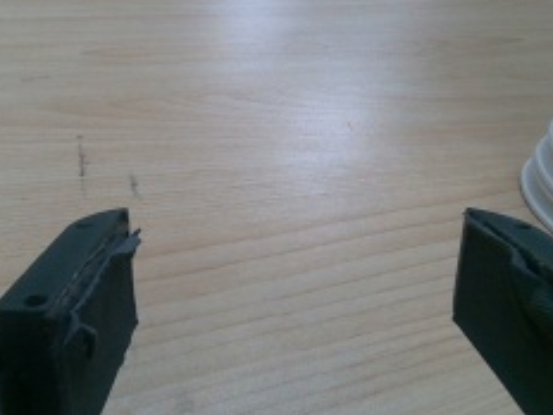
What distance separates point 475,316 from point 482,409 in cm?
9.4

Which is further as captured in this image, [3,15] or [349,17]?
[349,17]

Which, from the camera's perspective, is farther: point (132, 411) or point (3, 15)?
point (3, 15)

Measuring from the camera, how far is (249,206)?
22.4 centimetres

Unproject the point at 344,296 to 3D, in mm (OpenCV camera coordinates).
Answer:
(25, 34, 197)

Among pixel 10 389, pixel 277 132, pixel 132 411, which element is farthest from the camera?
pixel 277 132

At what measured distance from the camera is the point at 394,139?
28.1 centimetres

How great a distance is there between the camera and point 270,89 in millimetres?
299

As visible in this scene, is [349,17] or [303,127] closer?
[303,127]

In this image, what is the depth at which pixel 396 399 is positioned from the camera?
17.0 cm

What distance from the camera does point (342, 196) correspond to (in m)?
0.240

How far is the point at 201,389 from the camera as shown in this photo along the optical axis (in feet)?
0.524

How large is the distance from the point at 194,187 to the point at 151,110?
62 mm

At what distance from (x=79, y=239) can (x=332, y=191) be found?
168 mm

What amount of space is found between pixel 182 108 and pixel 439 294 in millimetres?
155

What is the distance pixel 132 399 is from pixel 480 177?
0.200 metres

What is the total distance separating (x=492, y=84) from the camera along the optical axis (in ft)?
1.144

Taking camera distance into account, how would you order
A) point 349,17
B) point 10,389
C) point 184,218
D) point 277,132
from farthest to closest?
1. point 349,17
2. point 277,132
3. point 184,218
4. point 10,389

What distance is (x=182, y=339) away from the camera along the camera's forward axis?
0.562ft

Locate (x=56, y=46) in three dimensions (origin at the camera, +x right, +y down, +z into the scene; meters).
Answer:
(-0.130, -0.094, 0.295)

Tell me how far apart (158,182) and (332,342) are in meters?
0.102

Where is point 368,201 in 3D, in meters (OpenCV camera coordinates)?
(0.041, -0.003, 0.240)

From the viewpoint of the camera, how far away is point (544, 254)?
0.084m
